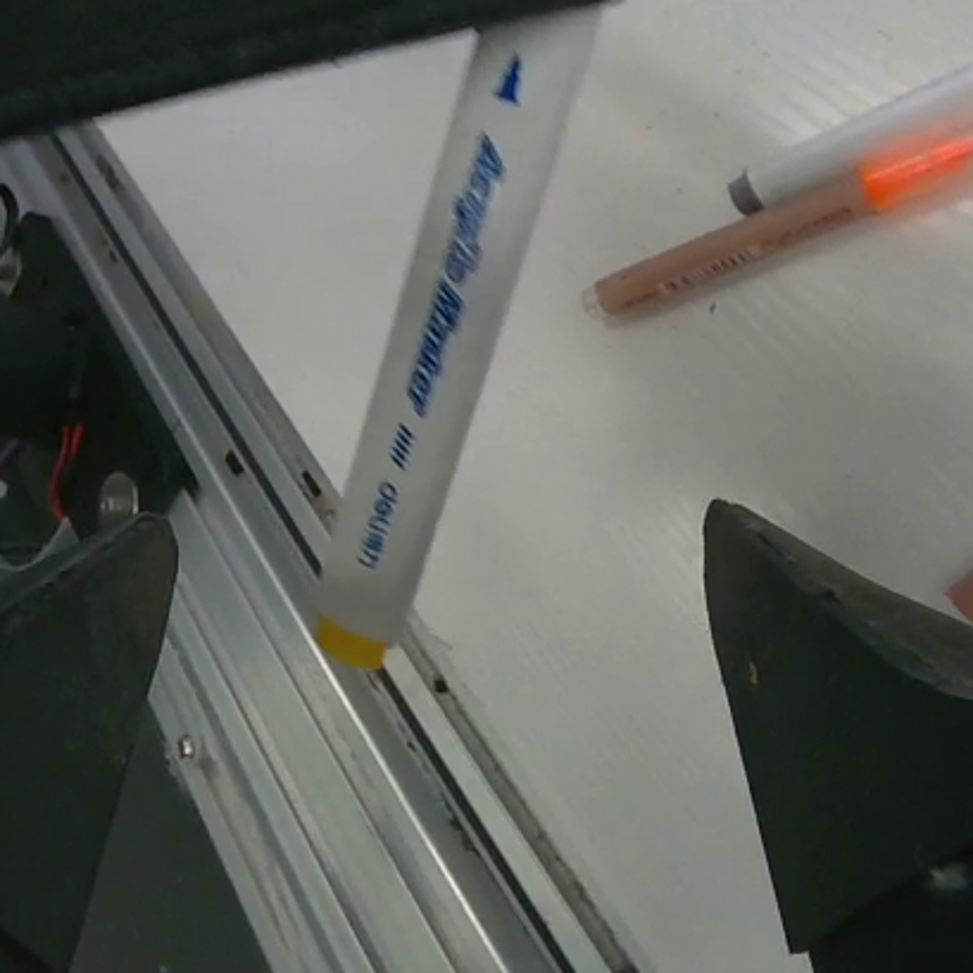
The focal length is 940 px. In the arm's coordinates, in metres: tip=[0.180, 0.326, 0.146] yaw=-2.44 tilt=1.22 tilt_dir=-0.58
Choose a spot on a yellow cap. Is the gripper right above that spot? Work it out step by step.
Yellow cap: pixel (350, 645)
Spot straight below the gripper: (734, 570)
Gap right in the picture ≈ 0.006 m, after correcting for the viewing angle (in raw pixels, the point is left of the landing spot)
Gap up in the picture ≈ -0.018 m
Picture right, in the arm's axes = (cos(yaw), sin(yaw)) = (cos(-2.44), sin(-2.44)) = (-0.764, -0.645)
Picture up, in the arm's axes = (-sin(yaw), cos(yaw)) = (0.645, -0.764)
Move = gap right · picture right + gap up · picture up = 0.006 · (-0.764, -0.645) + (-0.018) · (0.645, -0.764) = (-0.016, 0.010) m
New position = tip + move = (0.180, 0.326) + (-0.016, 0.010) = (0.164, 0.336) m
Length of the move = √((-0.016)² + 0.010²) = 0.019 m
Lined up (within 0.02 m)? 0.019 < 0.02, so yes
